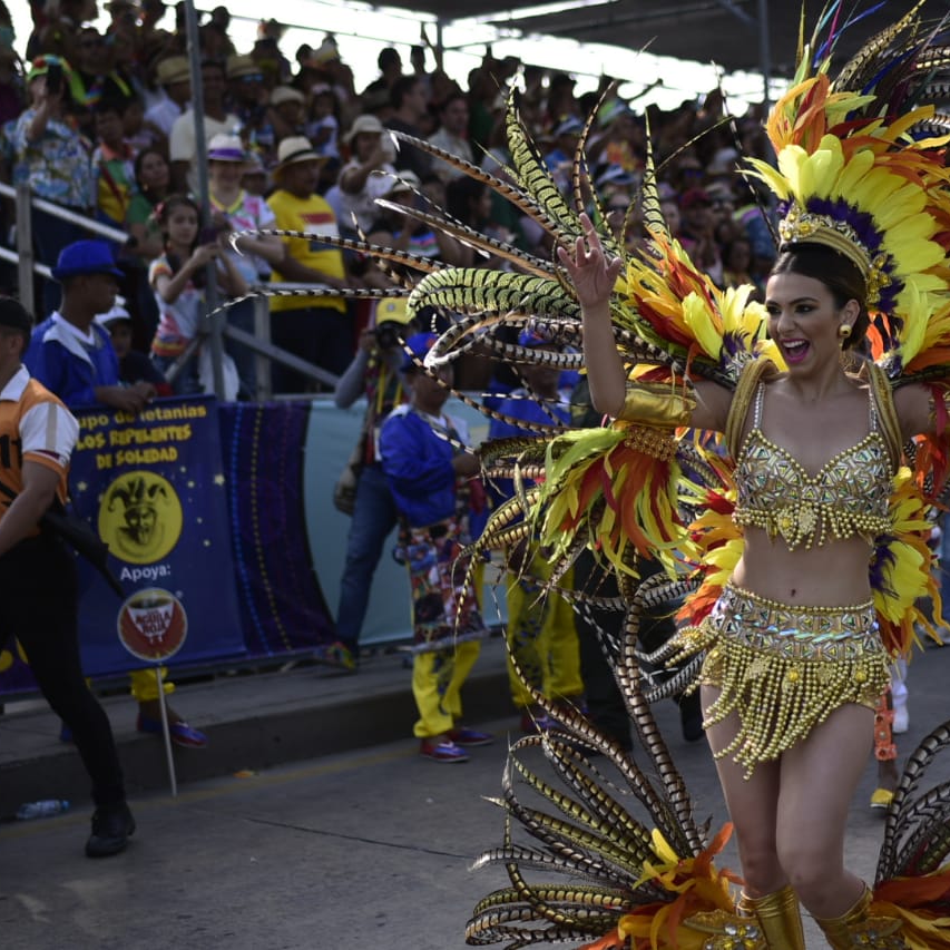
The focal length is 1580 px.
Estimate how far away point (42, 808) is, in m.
6.754
